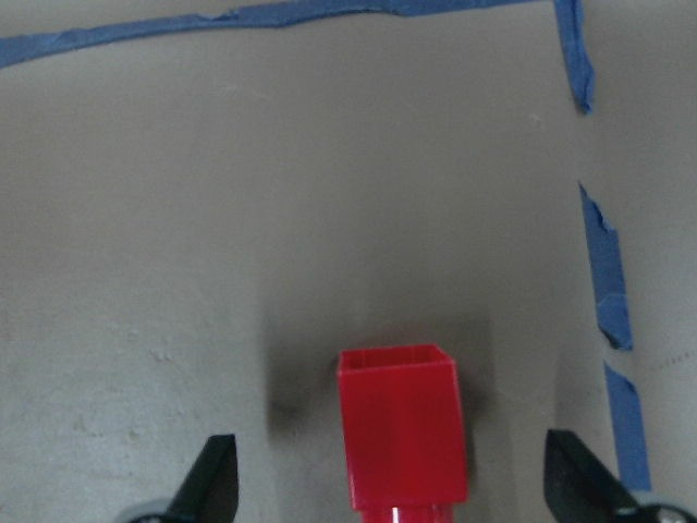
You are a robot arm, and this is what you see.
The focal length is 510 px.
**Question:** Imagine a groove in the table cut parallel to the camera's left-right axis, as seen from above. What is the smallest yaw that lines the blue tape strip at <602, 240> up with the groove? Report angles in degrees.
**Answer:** 82 degrees

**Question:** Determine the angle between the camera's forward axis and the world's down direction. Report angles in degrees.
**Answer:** 0 degrees

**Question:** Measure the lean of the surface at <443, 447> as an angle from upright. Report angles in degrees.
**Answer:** 89 degrees

